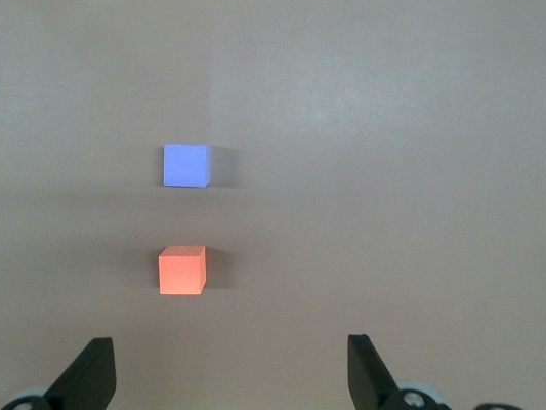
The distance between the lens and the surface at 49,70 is 59.2 centimeters.
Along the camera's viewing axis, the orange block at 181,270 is 59.0 centimeters out.
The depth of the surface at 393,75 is 60.1 centimeters.
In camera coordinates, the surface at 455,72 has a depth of 60.1 centimeters.
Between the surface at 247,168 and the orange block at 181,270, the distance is 18.5 centimeters.
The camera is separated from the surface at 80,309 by 66.1 centimeters.
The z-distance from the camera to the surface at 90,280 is 65.2 centimeters.
